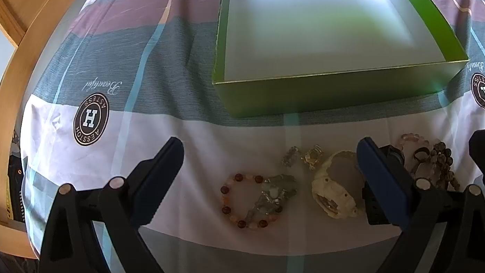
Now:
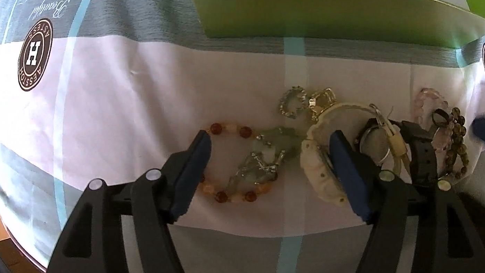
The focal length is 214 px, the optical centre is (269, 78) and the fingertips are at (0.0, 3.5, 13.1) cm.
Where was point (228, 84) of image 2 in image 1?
[246, 148]
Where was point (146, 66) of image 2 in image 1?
[190, 137]
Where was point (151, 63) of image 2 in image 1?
[193, 135]
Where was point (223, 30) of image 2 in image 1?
[242, 113]
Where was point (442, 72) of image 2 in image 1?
[421, 117]
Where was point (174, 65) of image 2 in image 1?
[210, 137]
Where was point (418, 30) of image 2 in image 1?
[394, 89]
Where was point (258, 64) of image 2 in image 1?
[267, 134]
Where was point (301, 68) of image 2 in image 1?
[297, 134]
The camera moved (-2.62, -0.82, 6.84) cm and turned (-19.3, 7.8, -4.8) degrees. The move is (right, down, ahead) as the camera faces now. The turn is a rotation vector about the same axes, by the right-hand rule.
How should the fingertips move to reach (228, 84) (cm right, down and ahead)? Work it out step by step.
Match in image 1: (246, 148)
Lens distortion: small
Corrected for the turn = (246, 148) rotated by (19.3, -7.8, 4.8) degrees = (215, 71)
Shift in x = 215 - 228 = -13 px
Pixels from centre = 215 - 269 = -54 px
Depth = (focal length * move right - pixels from centre * move ahead) / shift = (214 * (-2.62) - (-54) * 6.84) / (-13) = (-560.68 - (-369.36)) / (-13) = -191.32 / (-13) = 14.7 cm
Right of the camera = (x - centre x) * depth / focal length = (228 - 269) * 14.7 / 214 = -2.8 cm
Down from the camera = (y - centre y) * depth / focal length = (84 - 78) * 14.7 / 214 = 0.4 cm
Offset = (right, down, depth) - fingertips = (-2.8, 0.4, 14.7) - (0.0, 3.5, 13.1) = (-2.8, -3.1, 1.6) cm
Would closing now pinch that exact spot? no
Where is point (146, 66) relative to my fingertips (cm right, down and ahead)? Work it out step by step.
Match in image 1: (190, 137)
Lens distortion: too large to triangulate
Depth ~ 13.6 cm
Right of the camera ~ -8.8 cm
Down from the camera ~ -0.9 cm
Offset = (right, down, depth) - fingertips = (-8.8, -0.9, 13.6) - (0.0, 3.5, 13.1) = (-8.8, -4.4, 0.5) cm
Would closing now pinch that exact spot? no
